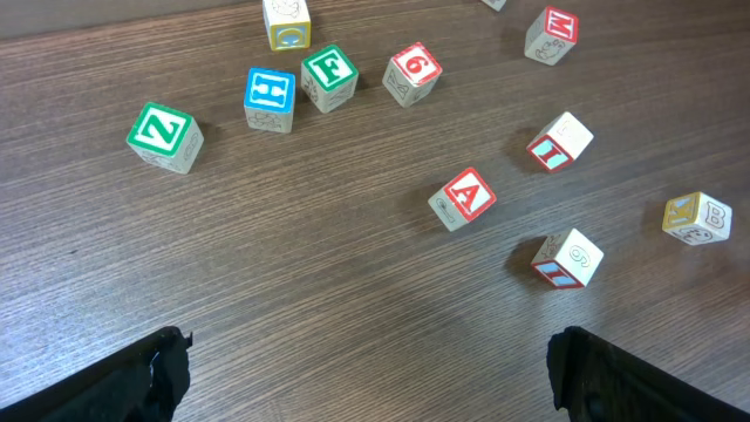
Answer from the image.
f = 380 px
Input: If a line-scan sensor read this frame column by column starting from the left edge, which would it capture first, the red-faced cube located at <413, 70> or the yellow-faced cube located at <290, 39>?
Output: the yellow-faced cube
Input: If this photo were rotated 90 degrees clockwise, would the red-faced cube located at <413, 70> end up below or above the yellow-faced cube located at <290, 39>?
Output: below
